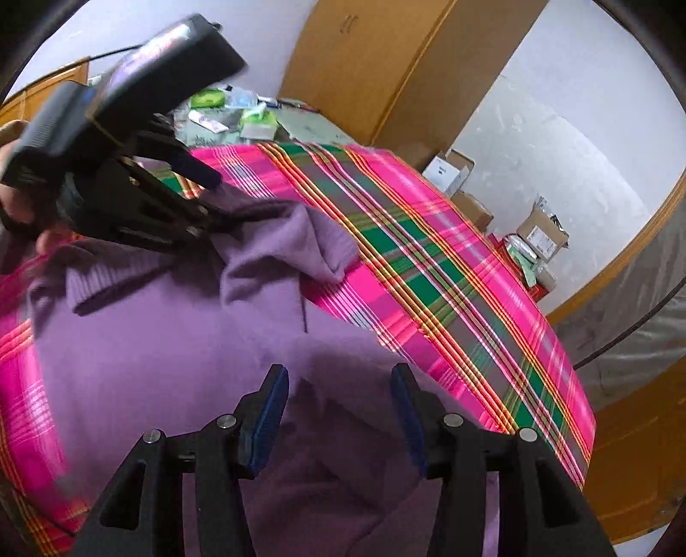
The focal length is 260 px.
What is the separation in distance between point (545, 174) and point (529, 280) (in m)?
0.528

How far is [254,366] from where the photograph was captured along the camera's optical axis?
0.549 ft

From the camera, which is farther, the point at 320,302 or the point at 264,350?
the point at 320,302

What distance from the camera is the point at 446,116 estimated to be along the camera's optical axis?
0.894 meters

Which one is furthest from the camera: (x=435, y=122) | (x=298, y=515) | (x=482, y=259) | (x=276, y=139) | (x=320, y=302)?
(x=435, y=122)

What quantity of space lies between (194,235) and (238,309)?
6.7 cm

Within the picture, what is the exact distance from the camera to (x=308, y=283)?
9.13 inches

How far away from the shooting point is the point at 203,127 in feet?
1.849

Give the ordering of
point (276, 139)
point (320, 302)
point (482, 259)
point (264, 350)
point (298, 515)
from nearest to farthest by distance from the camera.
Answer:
1. point (298, 515)
2. point (264, 350)
3. point (320, 302)
4. point (482, 259)
5. point (276, 139)

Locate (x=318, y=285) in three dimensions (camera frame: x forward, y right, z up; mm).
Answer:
(235, -19, 13)

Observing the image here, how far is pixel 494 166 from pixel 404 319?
3.935 feet

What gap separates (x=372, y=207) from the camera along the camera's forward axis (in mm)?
343

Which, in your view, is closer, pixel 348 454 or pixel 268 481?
pixel 268 481

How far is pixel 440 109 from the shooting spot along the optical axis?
840 millimetres

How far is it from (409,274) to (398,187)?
20.2cm

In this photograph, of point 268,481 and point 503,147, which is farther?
point 503,147

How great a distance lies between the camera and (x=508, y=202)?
0.996 m

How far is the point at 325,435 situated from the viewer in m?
0.153

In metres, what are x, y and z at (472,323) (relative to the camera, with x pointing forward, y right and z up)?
(0.288, 0.159, -0.027)

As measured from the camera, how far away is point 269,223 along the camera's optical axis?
19.6 cm

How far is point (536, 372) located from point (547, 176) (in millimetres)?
1038

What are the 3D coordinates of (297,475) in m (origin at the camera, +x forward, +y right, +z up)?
(0.135, -0.027, -0.108)

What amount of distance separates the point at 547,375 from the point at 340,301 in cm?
35.1
